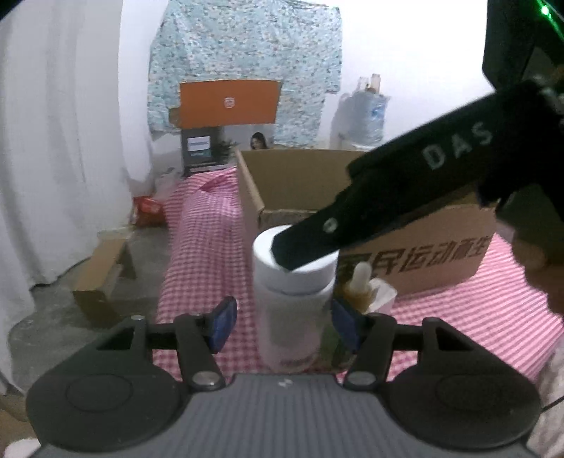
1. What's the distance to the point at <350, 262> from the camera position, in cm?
About 22.3 centimetres.
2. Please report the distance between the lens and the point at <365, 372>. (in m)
About 0.064 metres.
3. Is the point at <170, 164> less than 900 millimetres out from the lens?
No.
